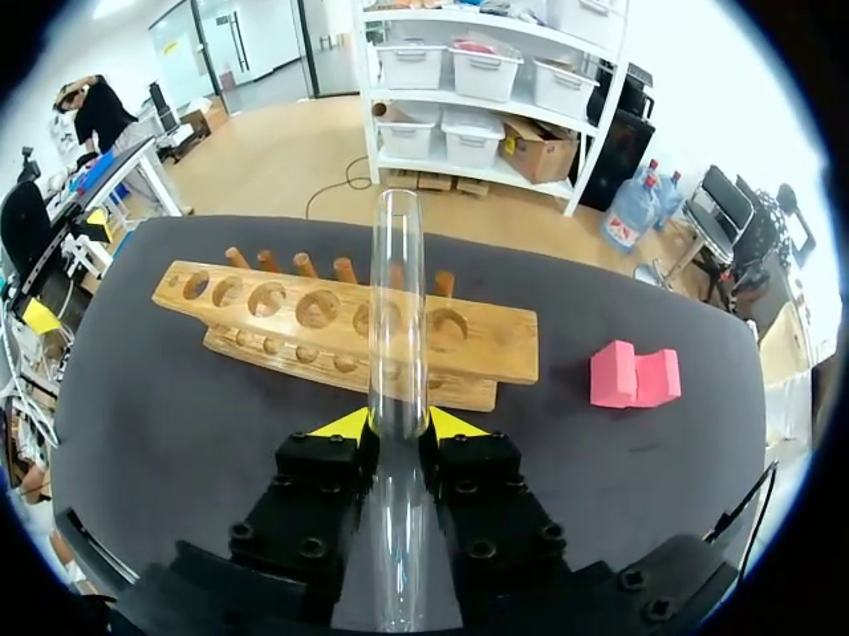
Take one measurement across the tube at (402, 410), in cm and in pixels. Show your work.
Actual span ≈ 2.0 cm
Opposite edges: (369, 410), (426, 410)
Apparent span = 426 − 369 = 57 px
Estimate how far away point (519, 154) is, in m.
1.22
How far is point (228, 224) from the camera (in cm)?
28.5
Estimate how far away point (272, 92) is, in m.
2.61
